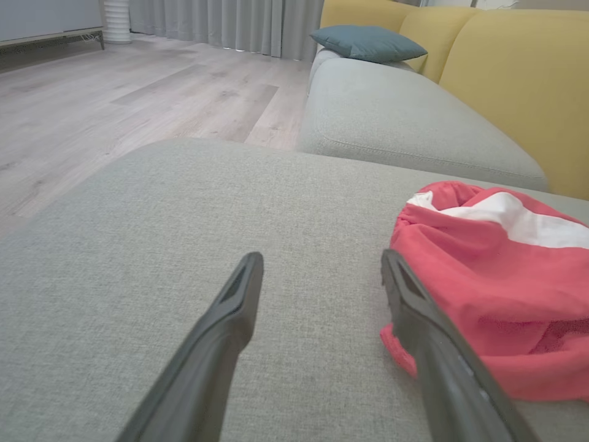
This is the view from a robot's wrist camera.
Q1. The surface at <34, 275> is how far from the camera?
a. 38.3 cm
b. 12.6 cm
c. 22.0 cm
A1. c

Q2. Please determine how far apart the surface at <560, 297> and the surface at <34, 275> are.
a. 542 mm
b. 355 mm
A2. b

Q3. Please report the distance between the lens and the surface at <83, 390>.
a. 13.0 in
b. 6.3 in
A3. b

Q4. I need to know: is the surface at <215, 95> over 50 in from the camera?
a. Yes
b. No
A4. a

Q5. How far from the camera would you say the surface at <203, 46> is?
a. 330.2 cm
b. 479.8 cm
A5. a

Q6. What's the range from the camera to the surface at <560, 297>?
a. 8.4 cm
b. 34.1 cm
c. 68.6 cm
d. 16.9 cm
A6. d

